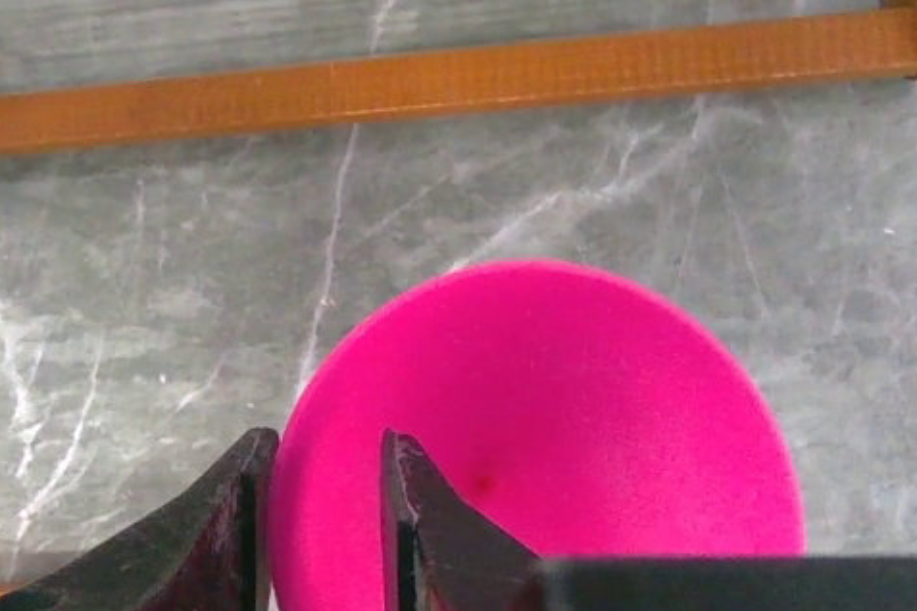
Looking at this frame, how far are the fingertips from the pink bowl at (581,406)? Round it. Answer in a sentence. Distance from the claw tips to the pink bowl is estimated at 0.04 m.
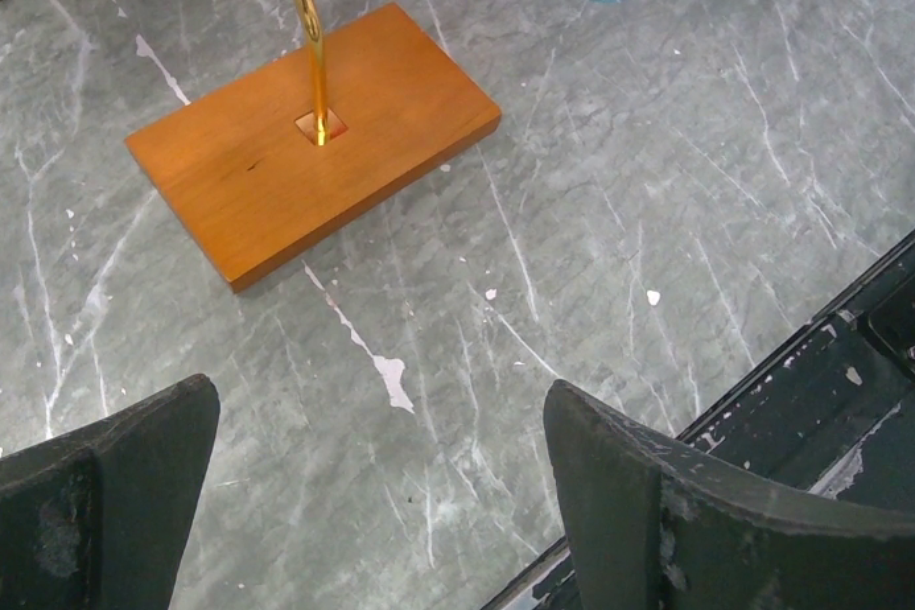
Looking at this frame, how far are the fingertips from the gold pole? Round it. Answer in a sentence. Distance from the claw tips to the gold pole is estimated at 0.23 m.
